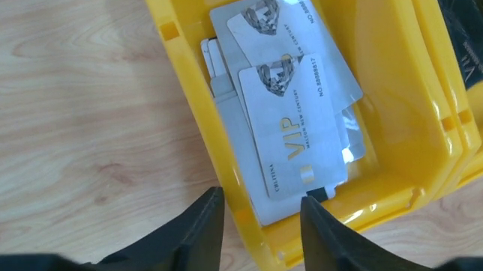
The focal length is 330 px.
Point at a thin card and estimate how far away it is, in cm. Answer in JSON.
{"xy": [287, 96], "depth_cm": 20.4}
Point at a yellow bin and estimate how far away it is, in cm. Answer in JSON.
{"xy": [411, 123], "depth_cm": 18.0}
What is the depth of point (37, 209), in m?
0.207
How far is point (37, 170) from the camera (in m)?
0.206
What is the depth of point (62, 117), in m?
0.206
